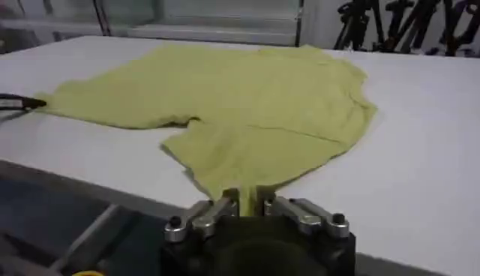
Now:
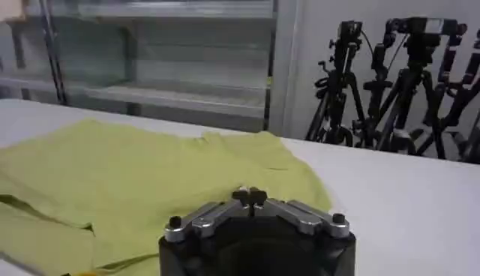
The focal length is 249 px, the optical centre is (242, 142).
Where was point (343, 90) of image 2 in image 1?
[366, 12]
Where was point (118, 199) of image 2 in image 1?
[230, 81]
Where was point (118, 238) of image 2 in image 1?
[245, 94]
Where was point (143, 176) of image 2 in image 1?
[236, 72]
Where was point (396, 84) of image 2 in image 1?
[417, 4]
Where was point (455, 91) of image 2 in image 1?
[474, 8]
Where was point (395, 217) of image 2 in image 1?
[407, 83]
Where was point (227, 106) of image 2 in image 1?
[259, 35]
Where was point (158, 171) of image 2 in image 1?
[244, 69]
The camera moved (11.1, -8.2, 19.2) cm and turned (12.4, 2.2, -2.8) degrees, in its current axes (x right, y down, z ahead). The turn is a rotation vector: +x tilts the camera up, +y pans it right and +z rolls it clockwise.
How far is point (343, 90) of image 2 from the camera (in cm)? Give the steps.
Match in image 1: (366, 12)
Lens distortion: small
With the camera's turn undone = (366, 12) rotated by (-12.4, -2.2, 2.8) degrees = (349, 81)
Parallax in y = 81 - 90 = -9 px, too small to triangulate
Estimated depth ≈ 128.0 cm
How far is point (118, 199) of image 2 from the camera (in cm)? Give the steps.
Match in image 1: (230, 81)
Lens distortion: small
With the camera's turn undone = (230, 81) rotated by (-12.4, -2.2, 2.8) degrees = (222, 135)
Parallax in x = 222 - 118 = 104 px
Pixels from centre = 222 - 242 = -20 px
Depth = (focal length × move right - pixels from centre × move ahead) / parallax = (249 × 11.1 - (-20) × 19.2) / 104 = (2763.9 - (-384)) / 104 = 3147.9 / 104 = 30.3 cm
